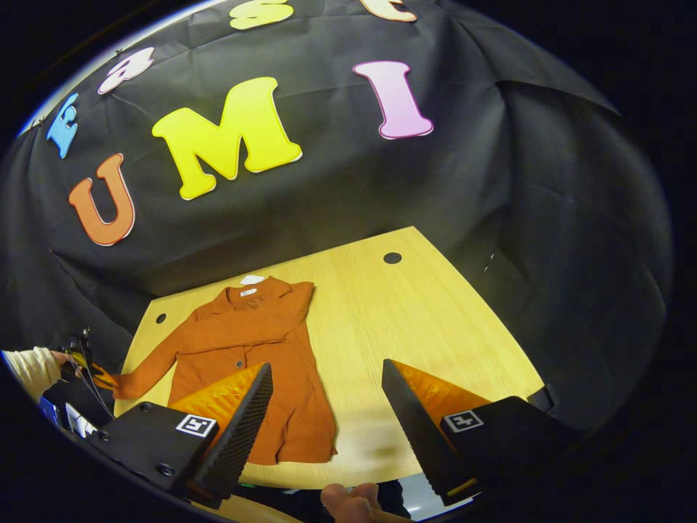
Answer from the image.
The real-world distance between the point at [350, 373] and the point at [354, 398] is approximately 61 mm.
The real-world distance between the point at [494, 211] and the point at [180, 233] is approximately 1083 mm.
The real-world distance between the point at [305, 378] and the point at [340, 280] is approximately 326 mm.
Measured from the camera, the point at [350, 373] is 398 mm away.
The picture puts the point at [354, 398] at a depth of 348 mm.
